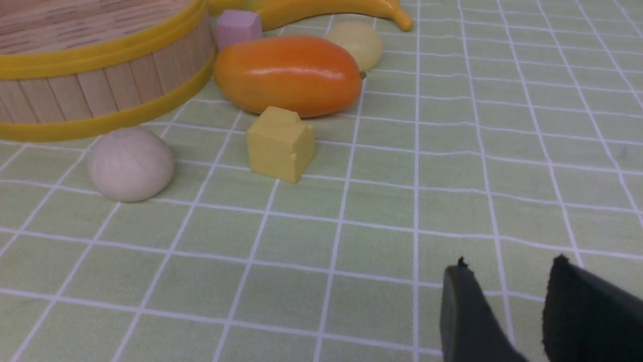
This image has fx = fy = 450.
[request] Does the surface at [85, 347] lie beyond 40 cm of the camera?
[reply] No
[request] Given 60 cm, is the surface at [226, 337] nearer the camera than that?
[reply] Yes
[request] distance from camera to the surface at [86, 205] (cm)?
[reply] 29.6 cm
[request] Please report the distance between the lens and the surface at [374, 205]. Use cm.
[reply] 29.9 cm
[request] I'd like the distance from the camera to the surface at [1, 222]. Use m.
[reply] 0.284 m
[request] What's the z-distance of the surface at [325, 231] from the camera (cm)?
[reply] 28.2 cm
